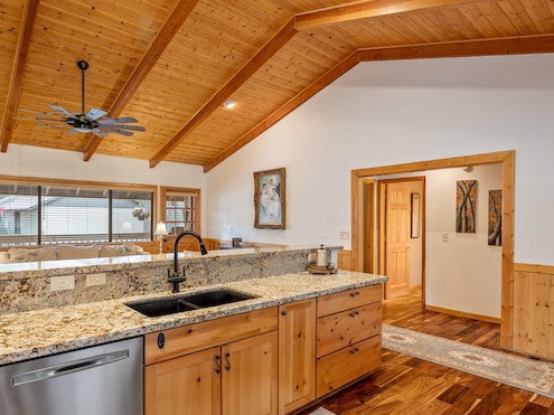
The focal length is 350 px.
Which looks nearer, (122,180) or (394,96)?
(394,96)

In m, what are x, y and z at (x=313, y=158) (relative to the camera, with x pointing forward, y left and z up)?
(5.83, -0.60, 0.81)

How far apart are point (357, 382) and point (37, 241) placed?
19.7ft

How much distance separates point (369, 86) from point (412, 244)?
323 centimetres

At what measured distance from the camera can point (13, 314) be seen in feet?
5.68

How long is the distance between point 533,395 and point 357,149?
346 cm

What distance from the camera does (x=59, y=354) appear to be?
139 centimetres

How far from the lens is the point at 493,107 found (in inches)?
160

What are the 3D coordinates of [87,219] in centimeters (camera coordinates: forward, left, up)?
(672, 379, -25)

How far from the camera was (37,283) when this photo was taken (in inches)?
72.2

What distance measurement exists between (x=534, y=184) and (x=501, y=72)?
1281 millimetres

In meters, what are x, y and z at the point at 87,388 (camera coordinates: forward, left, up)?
(1.47, 0.84, -0.80)

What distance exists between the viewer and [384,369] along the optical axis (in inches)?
131

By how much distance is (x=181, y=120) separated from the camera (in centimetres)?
597

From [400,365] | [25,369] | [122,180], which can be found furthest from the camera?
[122,180]

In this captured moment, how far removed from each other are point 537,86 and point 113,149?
650cm

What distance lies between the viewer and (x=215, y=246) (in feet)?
25.9

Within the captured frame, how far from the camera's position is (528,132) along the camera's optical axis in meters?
3.85

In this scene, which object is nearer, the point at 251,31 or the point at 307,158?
the point at 251,31

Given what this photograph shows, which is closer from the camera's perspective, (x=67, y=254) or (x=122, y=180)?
(x=67, y=254)

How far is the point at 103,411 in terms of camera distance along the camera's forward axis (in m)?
1.50

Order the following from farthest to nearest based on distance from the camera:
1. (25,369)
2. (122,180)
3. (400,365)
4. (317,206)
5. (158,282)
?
(122,180) → (317,206) → (400,365) → (158,282) → (25,369)

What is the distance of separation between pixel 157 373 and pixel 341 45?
4736 millimetres
